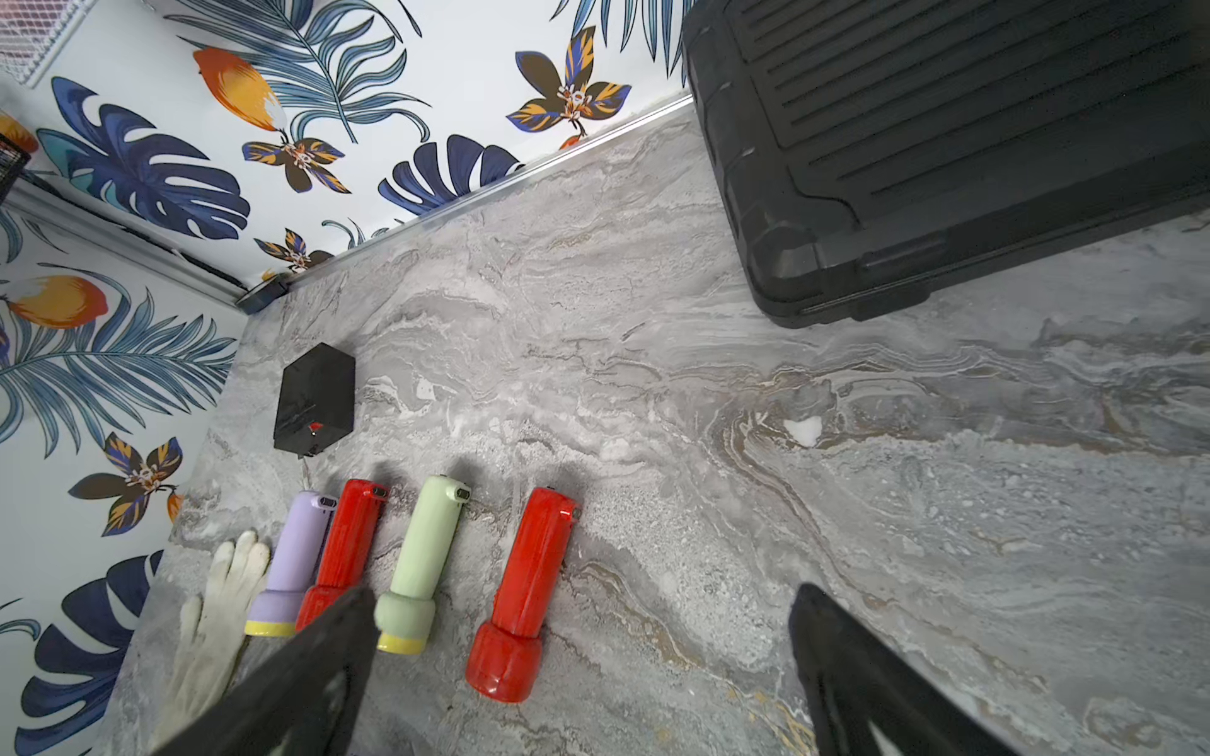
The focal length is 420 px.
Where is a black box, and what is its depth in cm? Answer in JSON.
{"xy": [312, 423], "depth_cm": 45.0}
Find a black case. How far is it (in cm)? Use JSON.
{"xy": [934, 143], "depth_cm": 21.6}
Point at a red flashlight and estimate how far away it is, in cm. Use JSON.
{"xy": [506, 652], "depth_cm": 26.9}
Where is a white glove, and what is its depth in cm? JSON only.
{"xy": [216, 615], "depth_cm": 47.1}
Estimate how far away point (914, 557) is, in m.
0.22
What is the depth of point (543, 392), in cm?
37.5
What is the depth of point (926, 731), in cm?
6.0
